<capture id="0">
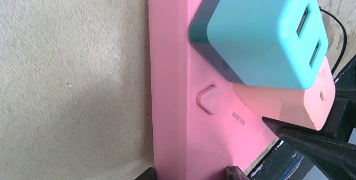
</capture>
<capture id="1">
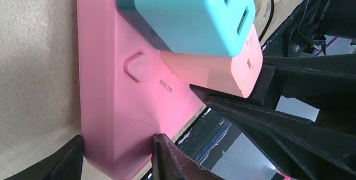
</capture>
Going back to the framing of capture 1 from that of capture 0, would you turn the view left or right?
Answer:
Right.
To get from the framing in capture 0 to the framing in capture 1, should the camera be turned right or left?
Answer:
Right.
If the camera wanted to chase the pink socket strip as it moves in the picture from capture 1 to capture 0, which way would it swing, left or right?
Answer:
Right.
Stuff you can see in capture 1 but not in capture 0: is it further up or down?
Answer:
Down.
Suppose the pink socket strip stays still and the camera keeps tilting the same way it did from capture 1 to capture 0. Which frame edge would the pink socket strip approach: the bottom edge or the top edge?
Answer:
The bottom edge.
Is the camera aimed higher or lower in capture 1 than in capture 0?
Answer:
Lower.
